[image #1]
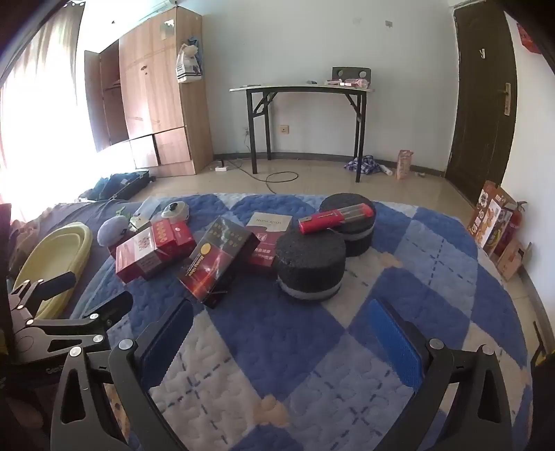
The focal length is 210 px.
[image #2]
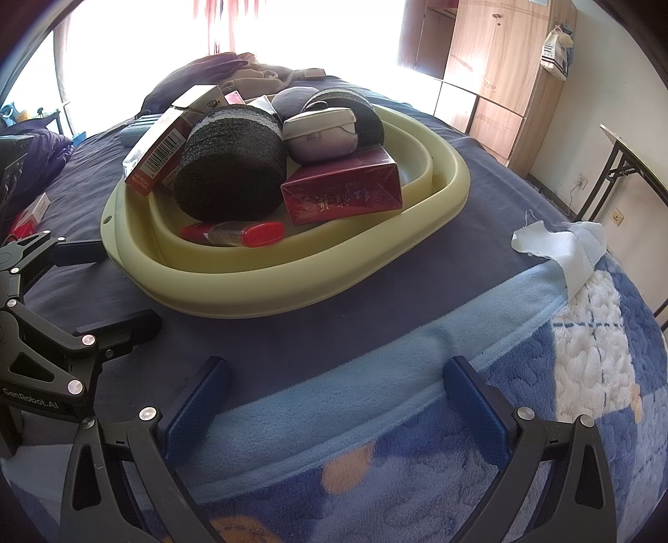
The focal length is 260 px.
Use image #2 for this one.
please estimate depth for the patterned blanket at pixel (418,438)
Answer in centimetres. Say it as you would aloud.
Nine centimetres
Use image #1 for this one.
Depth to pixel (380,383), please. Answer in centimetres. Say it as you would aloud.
Fourteen centimetres
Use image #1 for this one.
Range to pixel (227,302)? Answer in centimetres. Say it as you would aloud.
Twenty-one centimetres
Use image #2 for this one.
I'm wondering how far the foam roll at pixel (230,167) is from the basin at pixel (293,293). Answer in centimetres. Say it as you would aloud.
Seven centimetres
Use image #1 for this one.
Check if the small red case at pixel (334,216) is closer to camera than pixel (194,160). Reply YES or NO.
YES
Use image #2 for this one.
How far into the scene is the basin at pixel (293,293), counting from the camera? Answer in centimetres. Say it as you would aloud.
Ten centimetres
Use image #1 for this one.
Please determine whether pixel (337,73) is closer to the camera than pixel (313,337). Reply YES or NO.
NO
